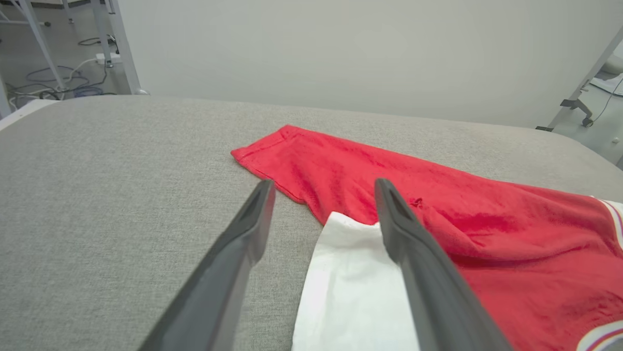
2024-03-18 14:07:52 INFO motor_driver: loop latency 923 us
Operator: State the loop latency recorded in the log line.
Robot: 923 us
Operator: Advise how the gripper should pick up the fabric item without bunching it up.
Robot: Pinch an edge and lift slowly.
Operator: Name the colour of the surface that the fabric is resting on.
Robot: Grey
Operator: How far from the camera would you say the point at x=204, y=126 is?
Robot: 344 millimetres
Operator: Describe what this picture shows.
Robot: A two-fingered gripper is held over a red and white garment lying on a grey surface, with a pale panel and some cables behind it.
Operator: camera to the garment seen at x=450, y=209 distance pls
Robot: 251 millimetres
